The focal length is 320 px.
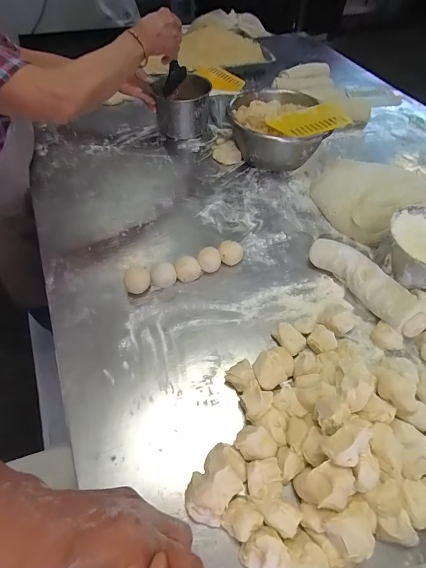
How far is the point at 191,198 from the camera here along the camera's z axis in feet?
2.343

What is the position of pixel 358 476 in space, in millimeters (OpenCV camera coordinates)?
(160, 212, 349)

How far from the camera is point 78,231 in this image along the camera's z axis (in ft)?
2.042

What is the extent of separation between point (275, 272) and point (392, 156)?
0.572 meters

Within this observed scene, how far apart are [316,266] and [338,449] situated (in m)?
0.331

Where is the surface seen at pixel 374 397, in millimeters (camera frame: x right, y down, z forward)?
(204, 144, 401)

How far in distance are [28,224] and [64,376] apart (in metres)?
0.471

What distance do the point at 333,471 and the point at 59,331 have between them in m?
0.421

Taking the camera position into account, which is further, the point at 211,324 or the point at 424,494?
the point at 211,324

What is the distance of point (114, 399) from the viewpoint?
446 millimetres

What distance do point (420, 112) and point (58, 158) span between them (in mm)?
1112

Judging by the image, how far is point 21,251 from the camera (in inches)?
32.41

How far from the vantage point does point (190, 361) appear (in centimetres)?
48.0

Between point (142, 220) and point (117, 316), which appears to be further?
point (142, 220)

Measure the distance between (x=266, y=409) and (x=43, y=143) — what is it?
807 mm

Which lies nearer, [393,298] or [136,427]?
[136,427]

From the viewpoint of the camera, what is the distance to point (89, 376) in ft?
1.517

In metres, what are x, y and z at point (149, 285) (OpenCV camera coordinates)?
(-0.111, 0.002, 0.551)

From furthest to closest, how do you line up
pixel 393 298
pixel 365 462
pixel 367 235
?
1. pixel 367 235
2. pixel 393 298
3. pixel 365 462

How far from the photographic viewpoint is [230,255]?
1.923 feet

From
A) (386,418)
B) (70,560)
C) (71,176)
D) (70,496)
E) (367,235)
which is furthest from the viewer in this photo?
(71,176)

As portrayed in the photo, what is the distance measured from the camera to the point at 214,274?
584mm

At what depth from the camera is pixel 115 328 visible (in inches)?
19.89
